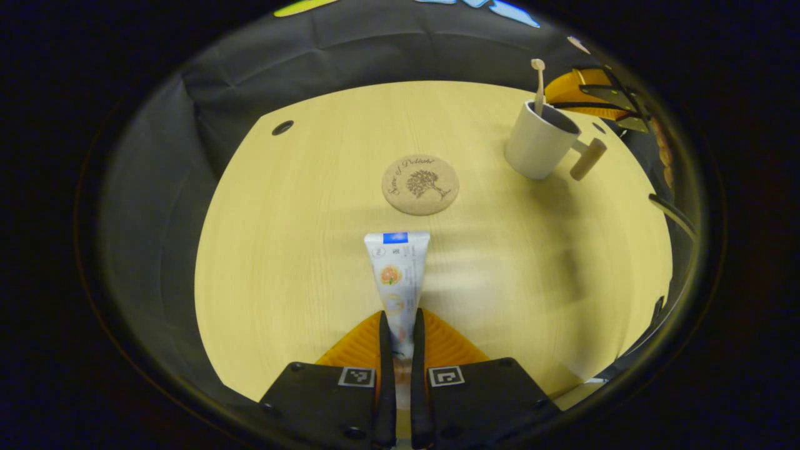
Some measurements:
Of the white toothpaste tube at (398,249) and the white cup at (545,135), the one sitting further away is the white cup.
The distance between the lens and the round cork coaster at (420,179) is 22cm.
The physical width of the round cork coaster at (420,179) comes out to 9cm.
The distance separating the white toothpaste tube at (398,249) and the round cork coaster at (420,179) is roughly 13cm.
